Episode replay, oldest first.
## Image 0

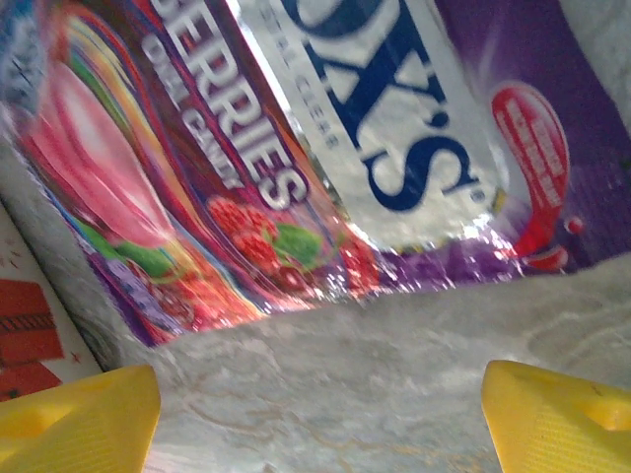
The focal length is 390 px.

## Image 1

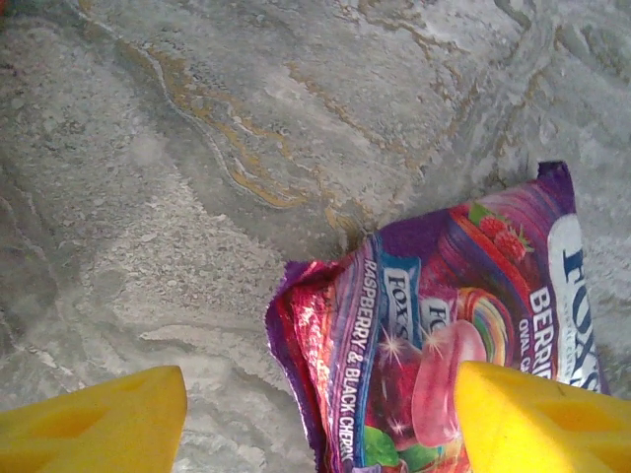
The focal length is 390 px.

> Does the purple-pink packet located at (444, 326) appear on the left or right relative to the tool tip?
right
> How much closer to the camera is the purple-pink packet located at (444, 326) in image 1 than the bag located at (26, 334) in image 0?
5.4 centimetres
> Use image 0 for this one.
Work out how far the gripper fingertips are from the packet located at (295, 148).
5.6 centimetres
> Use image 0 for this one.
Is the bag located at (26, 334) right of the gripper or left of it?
left
